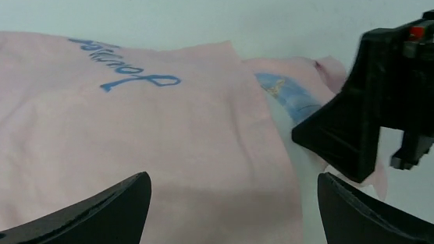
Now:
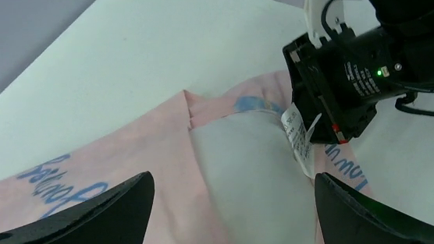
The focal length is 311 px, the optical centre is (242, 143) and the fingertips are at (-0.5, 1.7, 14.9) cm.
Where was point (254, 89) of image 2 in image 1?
[288, 70]
